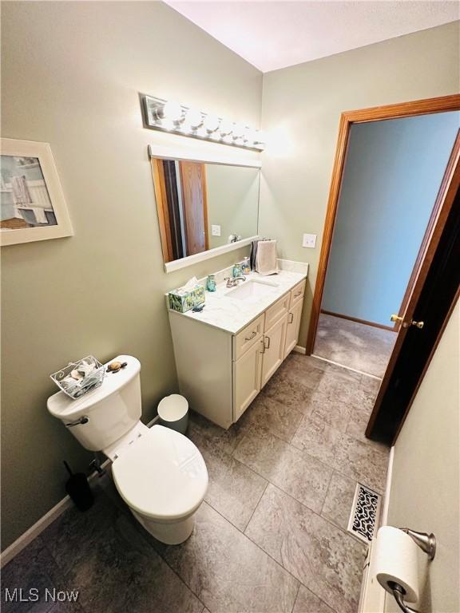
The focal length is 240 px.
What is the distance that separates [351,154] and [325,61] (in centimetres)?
114

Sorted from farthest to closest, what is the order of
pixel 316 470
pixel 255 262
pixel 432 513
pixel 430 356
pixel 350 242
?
1. pixel 350 242
2. pixel 255 262
3. pixel 316 470
4. pixel 430 356
5. pixel 432 513

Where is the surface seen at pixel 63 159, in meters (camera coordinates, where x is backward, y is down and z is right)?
(-1.00, -0.61, -0.69)

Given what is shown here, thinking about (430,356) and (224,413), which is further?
(224,413)

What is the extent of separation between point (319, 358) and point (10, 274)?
2.43 m

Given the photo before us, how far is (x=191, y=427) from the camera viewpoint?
5.89 feet

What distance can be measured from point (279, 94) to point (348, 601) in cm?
303

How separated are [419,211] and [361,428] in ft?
7.16

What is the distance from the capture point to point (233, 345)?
1.40 meters

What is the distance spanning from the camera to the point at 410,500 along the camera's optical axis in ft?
2.98

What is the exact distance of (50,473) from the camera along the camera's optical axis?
4.04ft

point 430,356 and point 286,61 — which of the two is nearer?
point 430,356

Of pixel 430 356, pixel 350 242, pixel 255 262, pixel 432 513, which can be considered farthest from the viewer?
pixel 350 242

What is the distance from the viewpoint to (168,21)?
1.22m

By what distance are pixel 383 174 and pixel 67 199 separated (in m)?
2.85

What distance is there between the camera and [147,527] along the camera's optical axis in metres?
1.22

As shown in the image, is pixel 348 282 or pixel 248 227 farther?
pixel 348 282

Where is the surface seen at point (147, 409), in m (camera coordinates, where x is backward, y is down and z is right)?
(-1.71, 0.72, -0.58)

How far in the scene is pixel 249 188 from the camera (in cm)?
216

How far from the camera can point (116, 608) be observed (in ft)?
3.34

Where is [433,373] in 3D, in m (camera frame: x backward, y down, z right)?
(-1.07, 0.29, 0.90)

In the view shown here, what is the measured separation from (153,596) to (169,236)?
5.79ft

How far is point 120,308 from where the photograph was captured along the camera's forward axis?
1.36 meters
